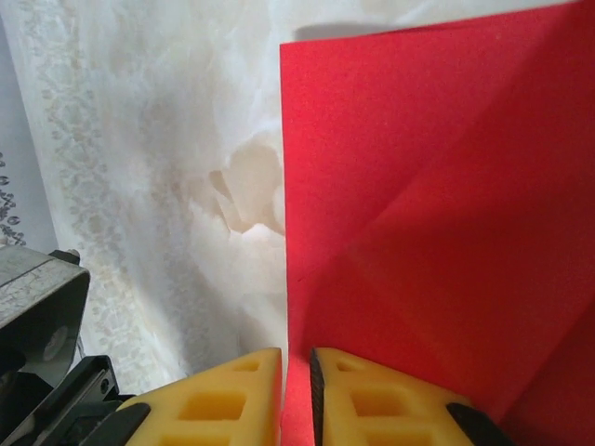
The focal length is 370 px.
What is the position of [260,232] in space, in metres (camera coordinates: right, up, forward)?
(-0.011, -0.002, 0.108)

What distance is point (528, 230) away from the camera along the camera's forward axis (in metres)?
0.052

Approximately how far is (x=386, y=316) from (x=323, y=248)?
2.1 cm

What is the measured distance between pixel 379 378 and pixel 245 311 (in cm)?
6.4

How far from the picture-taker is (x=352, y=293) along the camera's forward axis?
80 millimetres

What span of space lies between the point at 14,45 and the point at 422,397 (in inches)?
21.87

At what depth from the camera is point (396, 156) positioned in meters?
0.066

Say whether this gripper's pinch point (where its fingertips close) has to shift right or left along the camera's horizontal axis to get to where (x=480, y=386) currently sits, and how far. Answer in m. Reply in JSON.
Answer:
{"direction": "right", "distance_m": 0.031}

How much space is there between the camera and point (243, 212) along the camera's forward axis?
113 mm

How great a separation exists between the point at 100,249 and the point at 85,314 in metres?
0.210

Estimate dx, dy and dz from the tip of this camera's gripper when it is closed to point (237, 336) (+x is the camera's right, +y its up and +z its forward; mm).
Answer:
(-23, -6, 43)

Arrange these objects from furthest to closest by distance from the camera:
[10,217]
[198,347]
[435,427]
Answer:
[10,217] → [198,347] → [435,427]

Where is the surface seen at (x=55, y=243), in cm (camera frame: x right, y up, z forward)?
(-38.0, -2.6, 56.8)

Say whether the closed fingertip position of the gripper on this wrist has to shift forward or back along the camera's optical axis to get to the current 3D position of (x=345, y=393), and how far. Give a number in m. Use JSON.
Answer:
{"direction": "back", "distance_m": 0.026}

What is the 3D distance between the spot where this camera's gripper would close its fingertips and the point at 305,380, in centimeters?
0.9

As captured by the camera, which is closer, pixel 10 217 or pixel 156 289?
pixel 156 289

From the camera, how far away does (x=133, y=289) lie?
0.241m

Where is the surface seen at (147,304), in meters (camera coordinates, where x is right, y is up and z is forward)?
(-0.092, -0.047, 0.222)

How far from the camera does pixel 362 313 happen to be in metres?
0.079

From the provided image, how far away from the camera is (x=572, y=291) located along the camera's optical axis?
49 mm

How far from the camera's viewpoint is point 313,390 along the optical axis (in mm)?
86

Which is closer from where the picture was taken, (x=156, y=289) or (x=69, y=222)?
(x=156, y=289)

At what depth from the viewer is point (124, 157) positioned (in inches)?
7.63

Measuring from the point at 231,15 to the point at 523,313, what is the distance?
0.314 ft

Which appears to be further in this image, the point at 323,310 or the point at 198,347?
the point at 198,347

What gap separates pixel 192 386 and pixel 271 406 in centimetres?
1.5

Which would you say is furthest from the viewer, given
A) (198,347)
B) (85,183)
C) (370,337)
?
(85,183)
